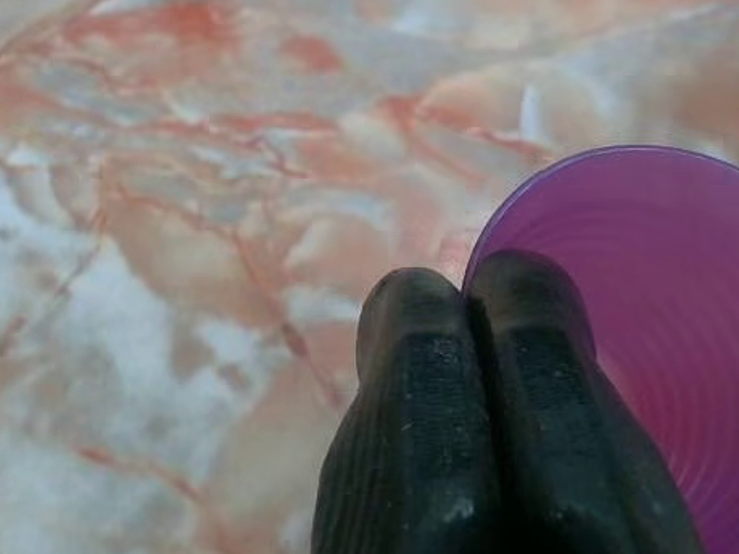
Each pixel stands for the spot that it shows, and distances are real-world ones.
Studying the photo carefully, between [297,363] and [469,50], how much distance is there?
163mm

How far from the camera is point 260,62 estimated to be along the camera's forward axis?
268mm

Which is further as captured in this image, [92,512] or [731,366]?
[92,512]

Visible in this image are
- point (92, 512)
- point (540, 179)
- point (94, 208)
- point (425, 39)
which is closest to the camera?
point (540, 179)

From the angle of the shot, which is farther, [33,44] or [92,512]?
[33,44]

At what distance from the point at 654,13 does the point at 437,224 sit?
0.175 meters

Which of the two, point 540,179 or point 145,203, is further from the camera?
point 145,203

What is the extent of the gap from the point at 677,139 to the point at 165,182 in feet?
0.655

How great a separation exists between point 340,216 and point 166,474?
9.9cm

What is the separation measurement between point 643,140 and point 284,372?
0.171m

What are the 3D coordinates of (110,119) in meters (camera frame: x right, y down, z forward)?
(-0.095, -0.058, 0.246)

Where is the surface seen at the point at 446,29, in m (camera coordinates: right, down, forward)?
(0.034, -0.110, 0.286)

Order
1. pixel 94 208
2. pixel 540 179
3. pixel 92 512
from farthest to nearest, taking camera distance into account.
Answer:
pixel 94 208, pixel 92 512, pixel 540 179

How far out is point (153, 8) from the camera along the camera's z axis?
282mm

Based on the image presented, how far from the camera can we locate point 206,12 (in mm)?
283

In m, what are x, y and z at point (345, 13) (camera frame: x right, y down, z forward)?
(-0.011, -0.116, 0.288)

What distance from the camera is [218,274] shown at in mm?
213

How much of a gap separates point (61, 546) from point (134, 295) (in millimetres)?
72

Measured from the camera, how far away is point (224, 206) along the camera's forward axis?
228mm

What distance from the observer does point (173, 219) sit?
22.4cm

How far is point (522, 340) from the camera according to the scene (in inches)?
2.85

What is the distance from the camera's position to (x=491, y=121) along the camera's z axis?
0.258 m

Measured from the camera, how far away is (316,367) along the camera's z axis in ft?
0.644
